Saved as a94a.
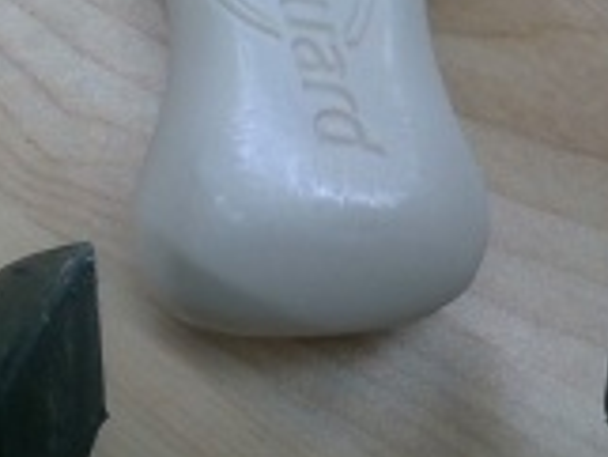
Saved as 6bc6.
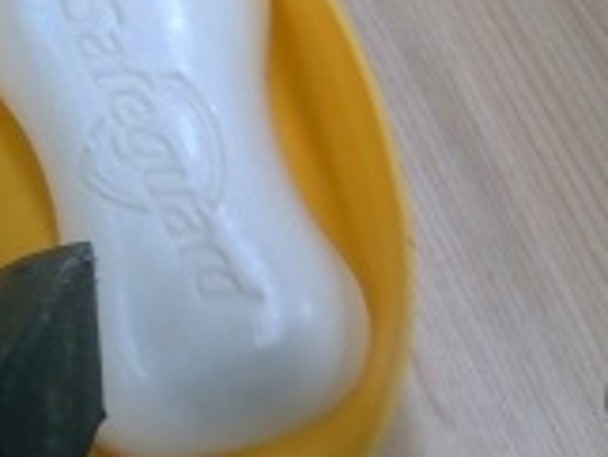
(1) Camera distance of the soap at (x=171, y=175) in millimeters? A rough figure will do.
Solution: 131 mm
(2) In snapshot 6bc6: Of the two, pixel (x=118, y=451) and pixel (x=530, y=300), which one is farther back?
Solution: pixel (x=530, y=300)
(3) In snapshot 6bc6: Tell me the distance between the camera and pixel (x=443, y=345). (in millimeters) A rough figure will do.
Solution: 180 mm
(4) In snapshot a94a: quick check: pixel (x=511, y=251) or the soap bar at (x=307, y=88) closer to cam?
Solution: the soap bar at (x=307, y=88)
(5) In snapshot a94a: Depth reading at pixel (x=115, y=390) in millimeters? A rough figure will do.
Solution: 128 mm
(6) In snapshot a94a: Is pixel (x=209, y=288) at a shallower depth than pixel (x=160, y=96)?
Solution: yes
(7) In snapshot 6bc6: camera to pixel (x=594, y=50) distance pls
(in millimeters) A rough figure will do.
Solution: 197 mm
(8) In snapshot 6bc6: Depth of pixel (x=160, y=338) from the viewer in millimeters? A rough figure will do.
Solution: 126 mm
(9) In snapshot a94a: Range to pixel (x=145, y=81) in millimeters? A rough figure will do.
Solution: 142 mm
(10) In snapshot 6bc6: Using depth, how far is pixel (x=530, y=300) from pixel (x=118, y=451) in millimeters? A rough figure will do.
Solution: 101 mm
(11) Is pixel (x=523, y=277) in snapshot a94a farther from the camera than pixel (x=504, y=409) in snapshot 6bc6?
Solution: no
